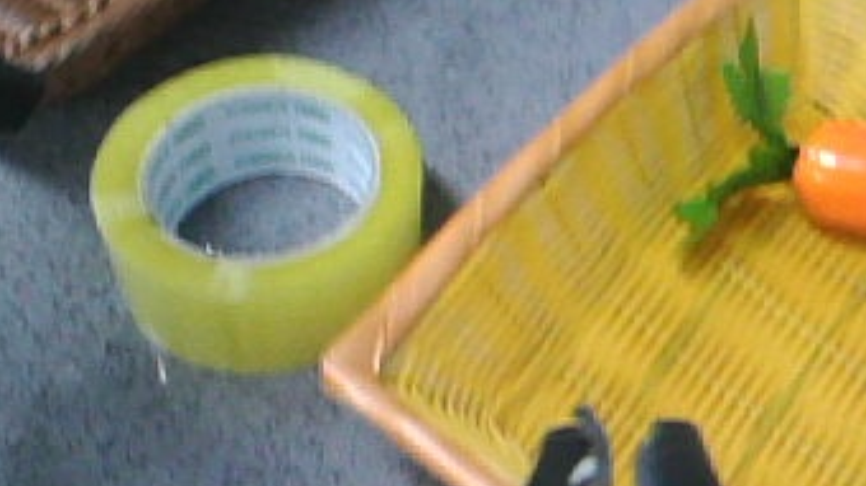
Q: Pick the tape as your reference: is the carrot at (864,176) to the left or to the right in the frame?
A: Right
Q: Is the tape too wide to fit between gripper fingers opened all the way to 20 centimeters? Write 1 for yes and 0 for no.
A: 0
